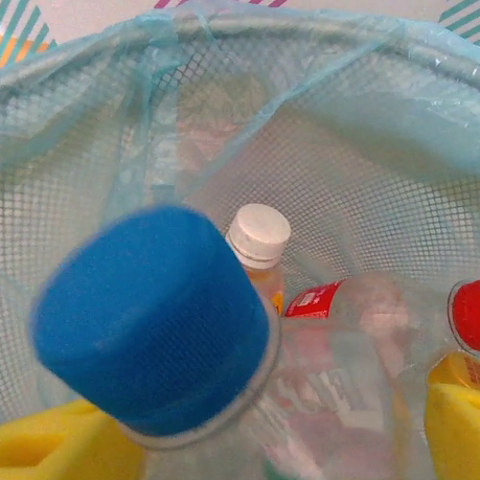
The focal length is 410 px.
Question: how far sideways is the white cap from the tool tip
(in inches)
Answer: left by 0.5

Question: how far sideways is the bottle near (414, 323) from the tool tip
(in inches)
Answer: right by 2.6

Question: In the approach direction, what's the distance between the fingertips and the bottle near (414, 323)? (in inches)
Answer: 4.0

